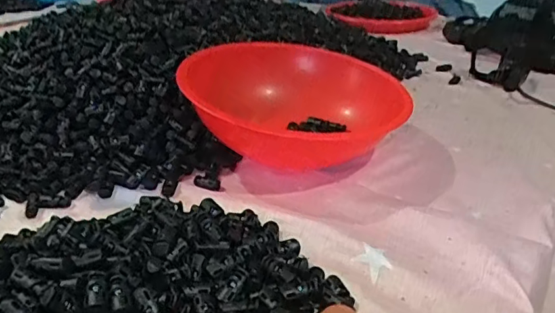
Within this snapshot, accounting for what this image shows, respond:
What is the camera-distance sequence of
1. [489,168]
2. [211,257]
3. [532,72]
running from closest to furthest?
[211,257] < [489,168] < [532,72]

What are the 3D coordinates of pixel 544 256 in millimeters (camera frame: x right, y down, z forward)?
(214, 80, 403)

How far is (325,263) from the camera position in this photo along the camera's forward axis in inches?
15.70

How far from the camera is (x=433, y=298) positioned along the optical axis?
1.192 feet

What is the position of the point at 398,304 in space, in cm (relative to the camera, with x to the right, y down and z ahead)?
(8.6, 10.5, 35.8)

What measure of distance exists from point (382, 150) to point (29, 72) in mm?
414

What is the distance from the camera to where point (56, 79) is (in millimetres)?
564

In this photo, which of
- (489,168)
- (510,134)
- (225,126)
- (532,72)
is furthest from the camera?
(532,72)

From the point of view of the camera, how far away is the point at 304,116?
1.946 feet

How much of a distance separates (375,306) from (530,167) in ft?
0.897

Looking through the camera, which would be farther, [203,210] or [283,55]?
[283,55]

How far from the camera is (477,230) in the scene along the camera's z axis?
42.7 centimetres

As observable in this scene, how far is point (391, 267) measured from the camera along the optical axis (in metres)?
0.386

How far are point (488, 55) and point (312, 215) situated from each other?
526 millimetres

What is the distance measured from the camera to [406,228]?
43.4 cm

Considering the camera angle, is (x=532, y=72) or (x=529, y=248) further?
(x=532, y=72)

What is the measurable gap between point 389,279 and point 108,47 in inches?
16.59

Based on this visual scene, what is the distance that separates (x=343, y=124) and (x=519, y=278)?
26.3cm

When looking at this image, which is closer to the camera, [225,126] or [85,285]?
[85,285]

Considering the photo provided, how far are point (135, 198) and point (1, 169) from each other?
14.4cm

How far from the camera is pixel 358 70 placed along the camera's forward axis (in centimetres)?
58.8

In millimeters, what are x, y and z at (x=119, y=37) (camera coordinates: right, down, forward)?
(-195, -146, 617)

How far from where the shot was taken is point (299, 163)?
0.488m
